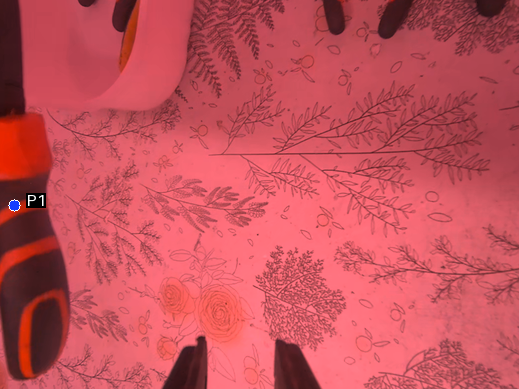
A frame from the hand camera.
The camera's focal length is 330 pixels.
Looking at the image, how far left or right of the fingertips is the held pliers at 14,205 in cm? left: 6.1 cm
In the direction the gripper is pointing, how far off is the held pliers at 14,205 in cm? about 1.6 cm
